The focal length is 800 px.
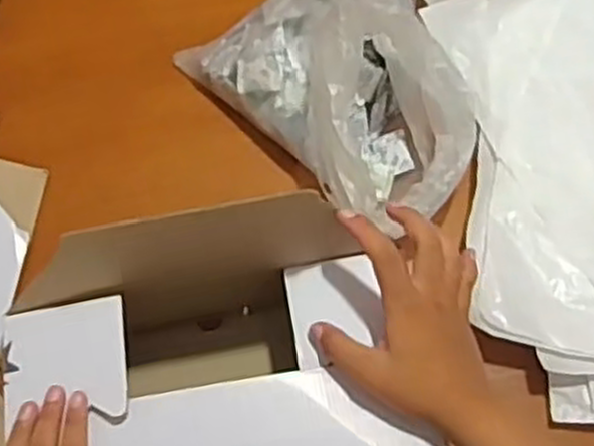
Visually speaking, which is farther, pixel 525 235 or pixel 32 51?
pixel 32 51

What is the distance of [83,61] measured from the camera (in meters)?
0.746

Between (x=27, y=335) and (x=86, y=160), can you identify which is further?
(x=86, y=160)

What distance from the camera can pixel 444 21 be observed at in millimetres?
712

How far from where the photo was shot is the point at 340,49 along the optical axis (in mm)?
611

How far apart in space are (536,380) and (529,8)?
328 millimetres

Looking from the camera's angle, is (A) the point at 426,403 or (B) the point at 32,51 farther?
(B) the point at 32,51

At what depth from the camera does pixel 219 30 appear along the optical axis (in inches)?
29.78

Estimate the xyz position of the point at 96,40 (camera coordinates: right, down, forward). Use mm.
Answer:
(-189, -172, 754)

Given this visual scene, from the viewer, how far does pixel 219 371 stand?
627 mm

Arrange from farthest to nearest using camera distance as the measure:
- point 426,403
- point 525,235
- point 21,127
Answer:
point 21,127
point 525,235
point 426,403

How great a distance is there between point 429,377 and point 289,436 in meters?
0.101

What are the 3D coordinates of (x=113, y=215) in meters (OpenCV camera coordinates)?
(-0.158, -0.006, 0.682)

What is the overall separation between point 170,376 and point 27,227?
7.13 inches

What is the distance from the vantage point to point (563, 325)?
0.607 metres

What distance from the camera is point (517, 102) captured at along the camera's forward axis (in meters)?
0.693

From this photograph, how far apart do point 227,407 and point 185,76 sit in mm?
333

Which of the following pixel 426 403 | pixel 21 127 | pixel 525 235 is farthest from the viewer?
pixel 21 127

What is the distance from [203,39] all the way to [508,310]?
14.64 inches

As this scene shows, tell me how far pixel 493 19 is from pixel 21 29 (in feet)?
1.429

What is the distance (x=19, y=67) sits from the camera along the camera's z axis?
742 millimetres

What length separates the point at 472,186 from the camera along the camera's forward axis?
2.190 feet

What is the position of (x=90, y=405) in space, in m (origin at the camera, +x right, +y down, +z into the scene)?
(-0.133, 0.117, 0.506)
